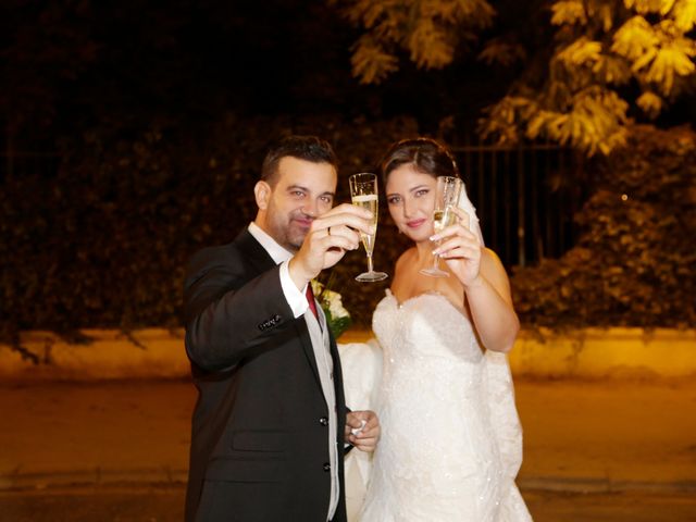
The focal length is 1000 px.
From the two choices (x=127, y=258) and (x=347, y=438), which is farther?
(x=127, y=258)

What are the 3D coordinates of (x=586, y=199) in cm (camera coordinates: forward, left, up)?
(1109, -264, 68)

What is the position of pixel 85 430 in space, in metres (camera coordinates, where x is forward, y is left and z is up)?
(8.59, 2.25, -1.45)

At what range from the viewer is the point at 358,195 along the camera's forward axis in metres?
3.03

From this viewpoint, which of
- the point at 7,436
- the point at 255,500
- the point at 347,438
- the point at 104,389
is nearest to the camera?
the point at 255,500

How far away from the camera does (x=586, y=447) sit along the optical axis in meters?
7.82

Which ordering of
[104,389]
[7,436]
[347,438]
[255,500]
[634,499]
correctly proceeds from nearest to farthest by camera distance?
[255,500]
[347,438]
[634,499]
[7,436]
[104,389]

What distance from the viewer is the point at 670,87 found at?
926 centimetres

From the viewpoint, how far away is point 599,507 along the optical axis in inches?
268

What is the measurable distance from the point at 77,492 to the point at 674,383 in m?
5.93

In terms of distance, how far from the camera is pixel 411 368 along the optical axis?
13.7ft

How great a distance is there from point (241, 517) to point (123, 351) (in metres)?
7.89

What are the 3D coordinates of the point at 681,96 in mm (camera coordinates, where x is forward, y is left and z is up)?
(11555, -3838, 1897)

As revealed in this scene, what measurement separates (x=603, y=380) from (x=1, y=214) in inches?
255

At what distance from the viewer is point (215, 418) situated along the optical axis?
3062mm

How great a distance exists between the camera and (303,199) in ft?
10.6

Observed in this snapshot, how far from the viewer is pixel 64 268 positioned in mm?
10641

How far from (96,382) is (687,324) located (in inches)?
241

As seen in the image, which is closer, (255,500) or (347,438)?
(255,500)

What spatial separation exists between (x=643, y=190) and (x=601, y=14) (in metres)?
2.29

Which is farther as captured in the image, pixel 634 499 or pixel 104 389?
pixel 104 389

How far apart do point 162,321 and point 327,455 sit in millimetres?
7789

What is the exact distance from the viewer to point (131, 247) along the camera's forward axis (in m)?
10.6
